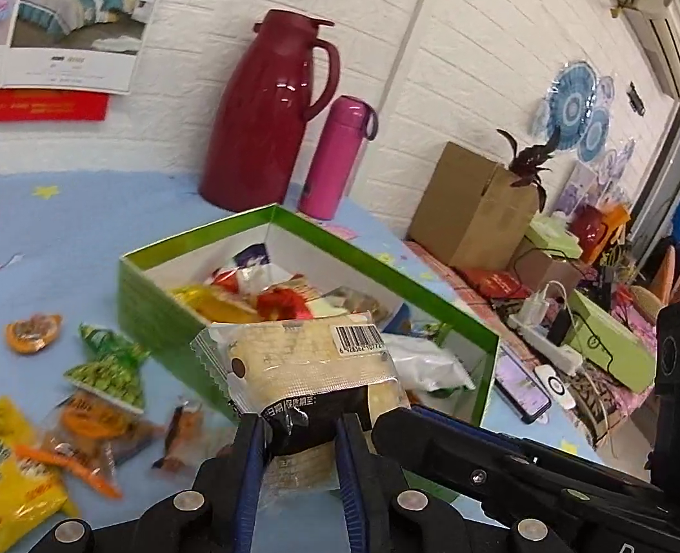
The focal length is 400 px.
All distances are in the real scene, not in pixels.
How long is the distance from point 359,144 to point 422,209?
1.234 feet

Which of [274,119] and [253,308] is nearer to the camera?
[253,308]

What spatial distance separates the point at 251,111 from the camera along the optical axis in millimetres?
503

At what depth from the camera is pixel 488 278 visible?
0.90 metres

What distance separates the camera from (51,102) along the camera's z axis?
41.6 cm

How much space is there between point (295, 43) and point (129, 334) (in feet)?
1.39

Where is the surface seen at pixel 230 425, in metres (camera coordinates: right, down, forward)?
(-0.076, 0.104, 0.256)

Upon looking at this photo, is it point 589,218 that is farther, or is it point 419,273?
point 589,218

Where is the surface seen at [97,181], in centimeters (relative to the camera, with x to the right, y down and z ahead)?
(-35.5, -15.2, 50.1)

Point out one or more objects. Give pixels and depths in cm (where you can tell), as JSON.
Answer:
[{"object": "phone", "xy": [522, 379], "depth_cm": 43.5}, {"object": "cardboard carton", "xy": [473, 206], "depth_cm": 81.1}, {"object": "pink bottle", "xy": [337, 160], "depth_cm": 59.0}, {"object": "green box", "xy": [195, 237], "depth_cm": 33.6}, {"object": "green candy pack", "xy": [108, 370], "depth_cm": 22.1}, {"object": "clear-wrapped cracker packet", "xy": [305, 366]}]

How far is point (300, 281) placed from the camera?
369 mm

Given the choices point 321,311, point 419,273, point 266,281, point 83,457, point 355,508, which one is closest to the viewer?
point 355,508

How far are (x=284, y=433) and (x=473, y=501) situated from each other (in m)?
0.23

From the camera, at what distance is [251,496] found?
8.2 centimetres

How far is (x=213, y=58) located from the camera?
525 mm

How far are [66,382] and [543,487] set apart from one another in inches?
11.42

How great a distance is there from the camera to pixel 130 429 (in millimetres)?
194

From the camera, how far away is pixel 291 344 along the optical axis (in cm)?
13.4
